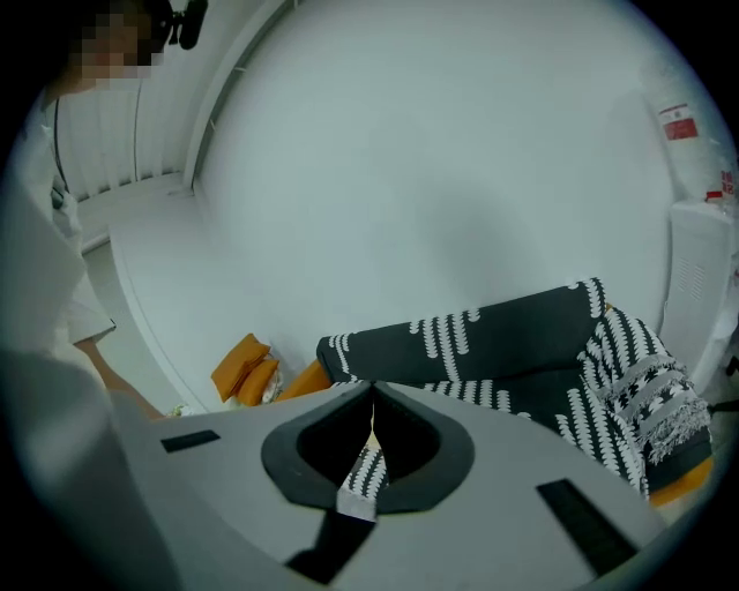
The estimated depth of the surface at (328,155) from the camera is six hundred fifty-eight millimetres.
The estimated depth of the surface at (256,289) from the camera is one thousand three hundred sixty-one millimetres.
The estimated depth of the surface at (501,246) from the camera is five hundred twenty-two millimetres.
